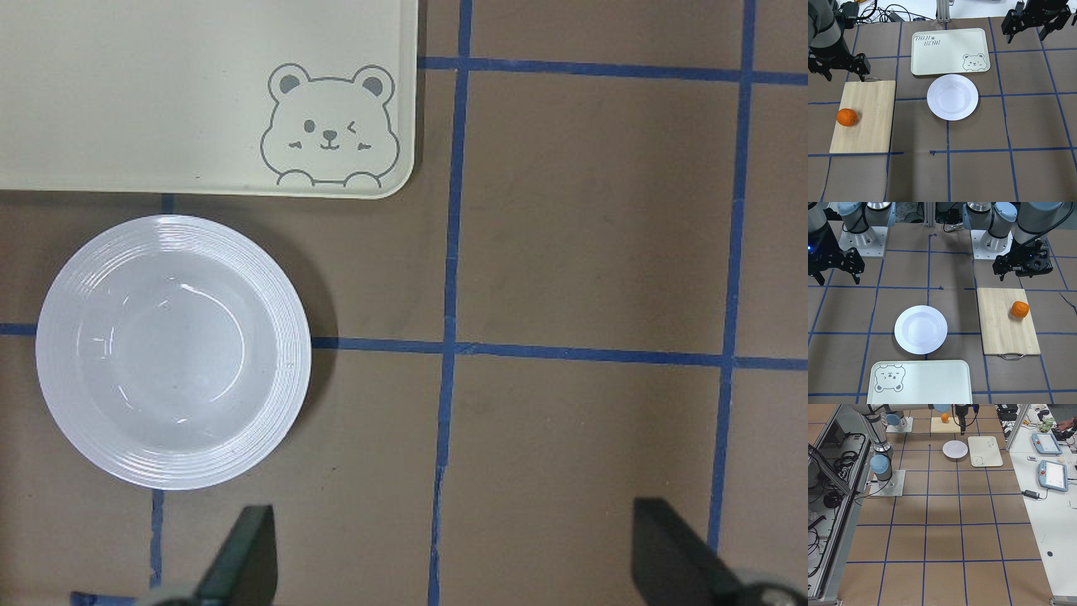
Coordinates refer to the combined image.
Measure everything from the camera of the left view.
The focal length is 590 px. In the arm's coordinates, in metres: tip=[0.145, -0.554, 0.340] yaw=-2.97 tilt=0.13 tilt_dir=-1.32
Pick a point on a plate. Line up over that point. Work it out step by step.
Plate: pixel (56, 354)
Where the gripper would land: (426, 376)
Offset right in the picture ≈ -0.301 m
Offset up in the picture ≈ 0.029 m
Picture right, in the arm's axes = (cos(yaw), sin(yaw)) = (cos(-2.97), sin(-2.97)) = (-0.985, -0.171)
Picture up, in the arm's axes = (-sin(yaw), cos(yaw)) = (0.171, -0.985)
Move = offset right × picture right + offset up × picture up = -0.301 × (-0.985, -0.171) + 0.029 × (0.171, -0.985) = (0.301, 0.023) m
Target = tip + move = (0.145, -0.554) + (0.301, 0.023) = (0.446, -0.531) m
Length of the move = √(0.301² + 0.023²) = 0.302 m
Lined up before moving (within 0.02 m)? 0.302 ≥ 0.02, so no
